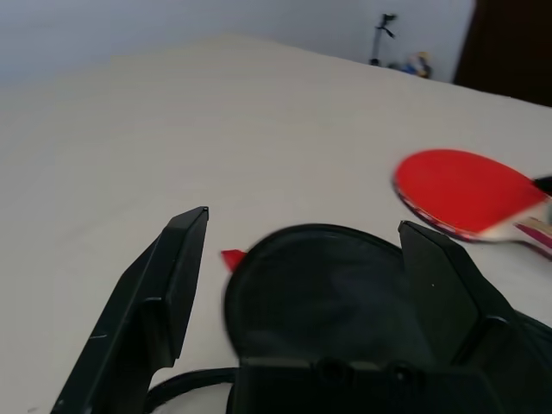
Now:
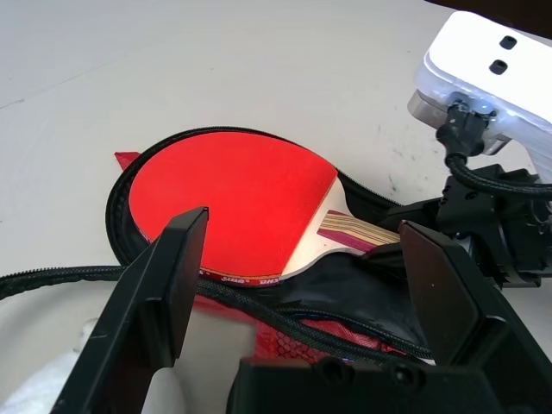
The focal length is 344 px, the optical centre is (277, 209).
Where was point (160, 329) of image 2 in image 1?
on the gripper
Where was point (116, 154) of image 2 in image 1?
[222, 253]
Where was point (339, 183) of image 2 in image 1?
hidden
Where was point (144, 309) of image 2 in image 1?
on the gripper
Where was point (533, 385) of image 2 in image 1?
on the gripper
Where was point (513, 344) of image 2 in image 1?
on the gripper
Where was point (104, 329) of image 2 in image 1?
on the gripper
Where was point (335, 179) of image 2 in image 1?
hidden
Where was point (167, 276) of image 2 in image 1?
on the gripper
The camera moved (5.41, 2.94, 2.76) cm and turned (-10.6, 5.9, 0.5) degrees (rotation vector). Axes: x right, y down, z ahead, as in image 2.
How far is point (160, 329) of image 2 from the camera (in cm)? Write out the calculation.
In image 1: it moves with the camera, so can't triangulate
Depth ≈ 8.3 cm
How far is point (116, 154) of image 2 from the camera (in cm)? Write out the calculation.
In image 1: (222, 253)
Lens distortion: small
Corrected for the turn = (222, 253) rotated by (10.6, -5.9, -0.5) degrees = (185, 190)
Parallax in x = 185 − 116 = 69 px
Pixels from centre = 185 − 277 = -92 px
Depth = (focal length × move right − pixels from centre × move ahead) ÷ parallax = (344 × 5.41 − (-92) × 2.76) ÷ 69 = (1861.04 − (-253.92)) ÷ 69 = 2114.96 ÷ 69 = 30.7 cm
